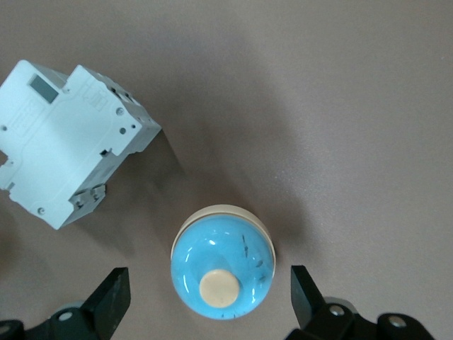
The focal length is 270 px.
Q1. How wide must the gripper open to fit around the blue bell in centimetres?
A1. Just about 5.7cm.

